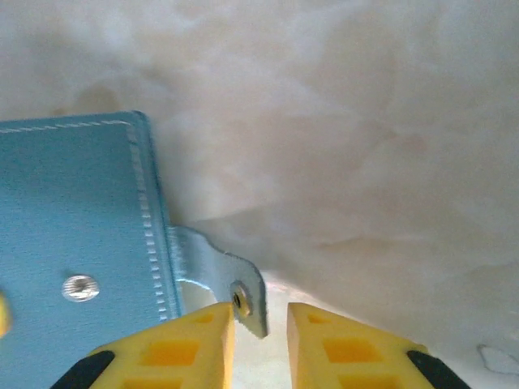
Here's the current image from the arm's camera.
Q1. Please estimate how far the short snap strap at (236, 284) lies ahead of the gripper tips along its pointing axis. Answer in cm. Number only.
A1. 0.6

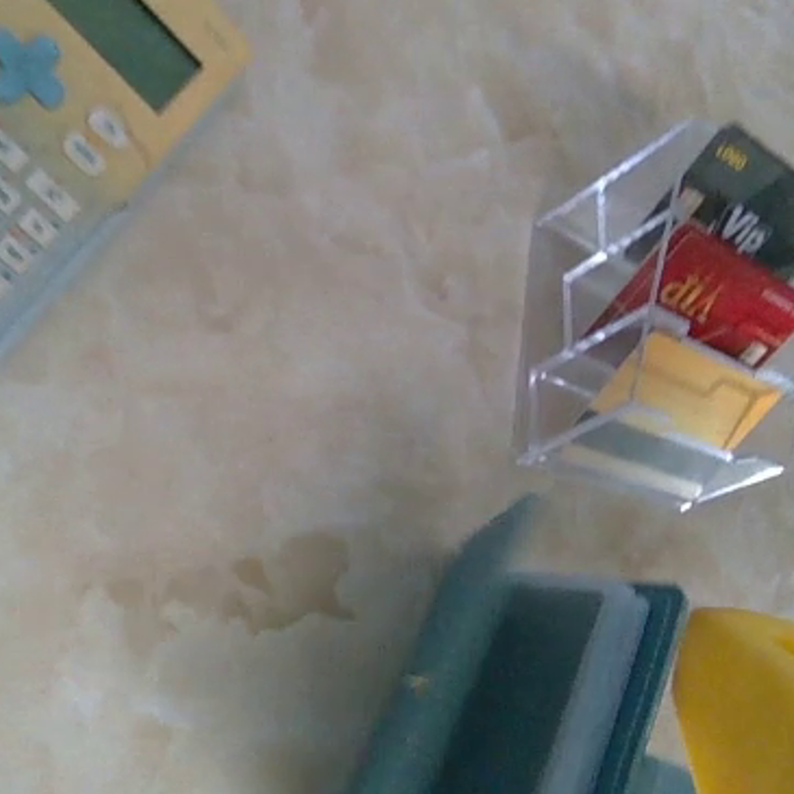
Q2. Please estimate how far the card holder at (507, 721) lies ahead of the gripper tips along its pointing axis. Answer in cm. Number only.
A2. 7.8

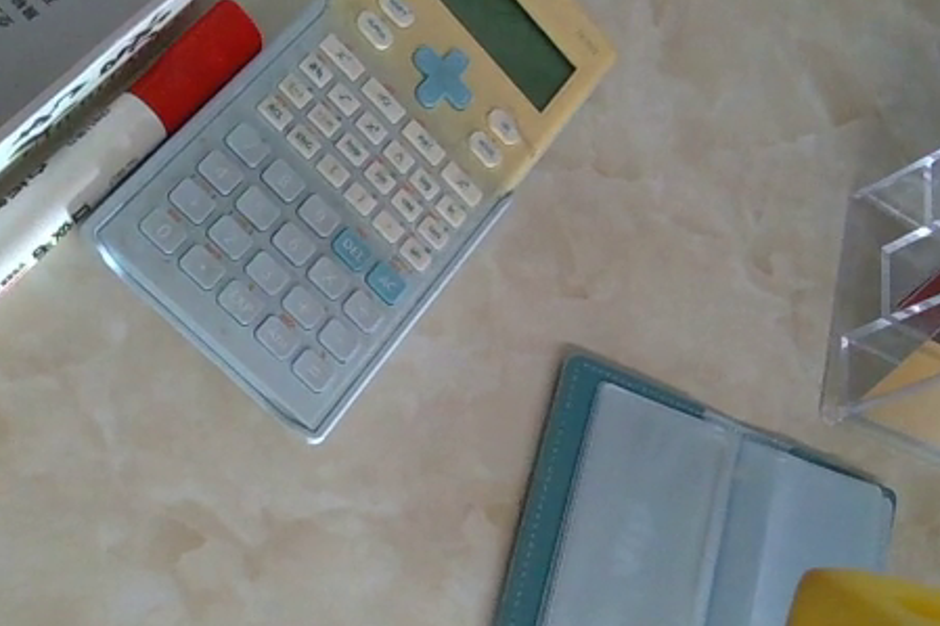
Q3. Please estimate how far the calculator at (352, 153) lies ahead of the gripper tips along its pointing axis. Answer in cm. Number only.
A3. 15.0

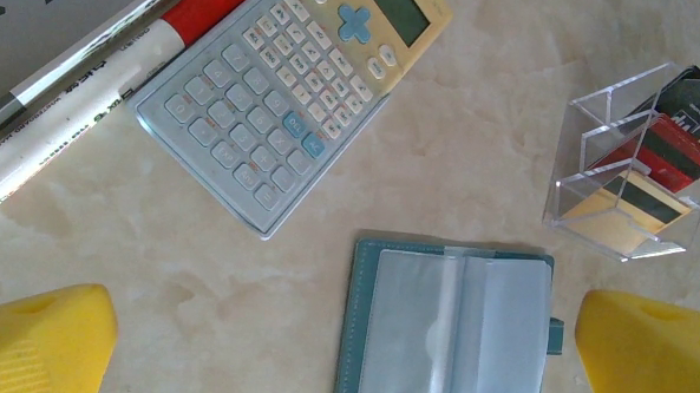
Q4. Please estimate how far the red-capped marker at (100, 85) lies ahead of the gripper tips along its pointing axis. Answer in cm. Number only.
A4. 9.2

